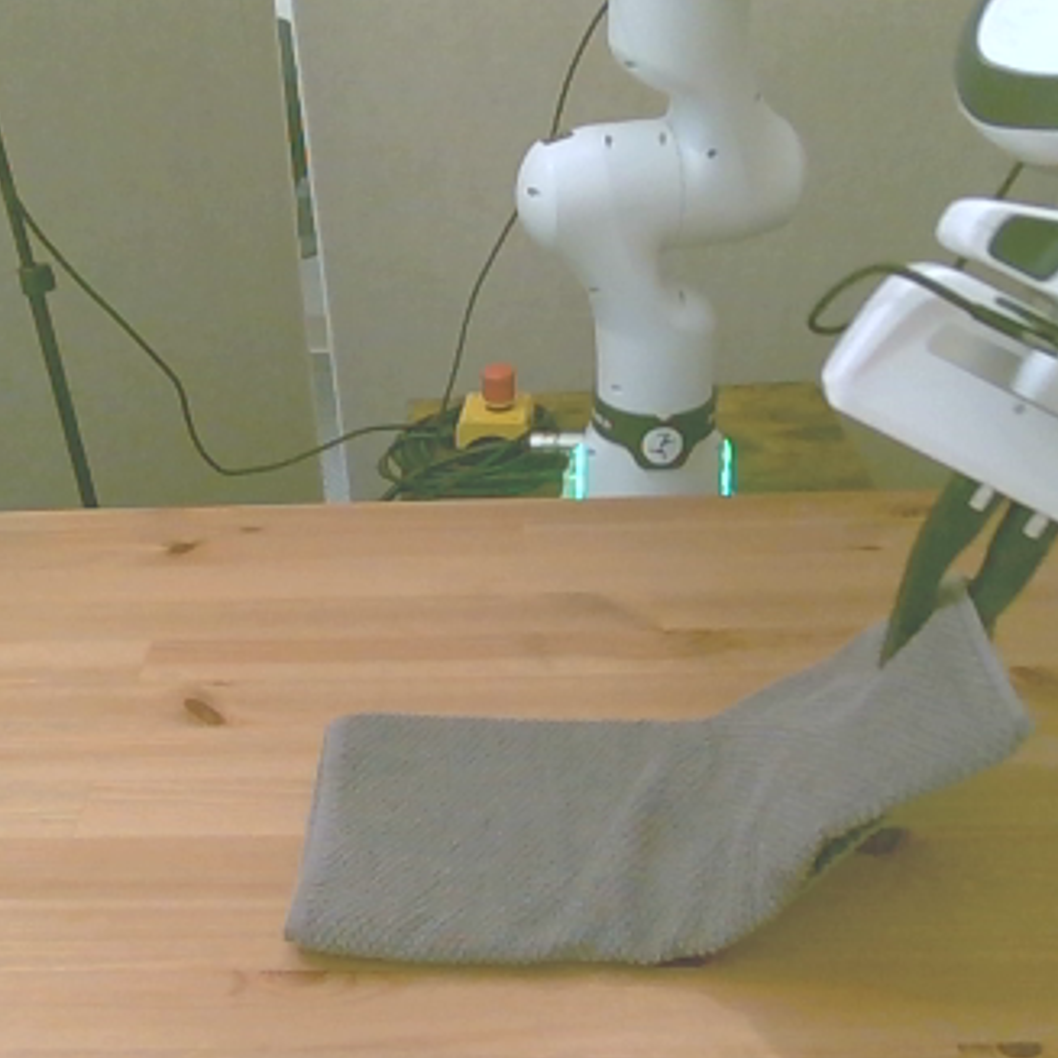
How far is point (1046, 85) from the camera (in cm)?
51.9
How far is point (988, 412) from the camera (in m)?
0.541
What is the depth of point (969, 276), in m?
0.518
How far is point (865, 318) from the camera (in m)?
0.538
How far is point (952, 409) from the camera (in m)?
0.543
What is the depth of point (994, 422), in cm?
54.1
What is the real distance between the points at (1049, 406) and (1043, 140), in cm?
11.7
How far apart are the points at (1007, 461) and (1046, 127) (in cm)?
14.0
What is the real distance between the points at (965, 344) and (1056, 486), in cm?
7.4
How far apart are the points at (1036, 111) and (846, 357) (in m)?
0.127
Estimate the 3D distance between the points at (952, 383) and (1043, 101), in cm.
12.0
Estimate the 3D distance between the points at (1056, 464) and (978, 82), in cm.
17.0
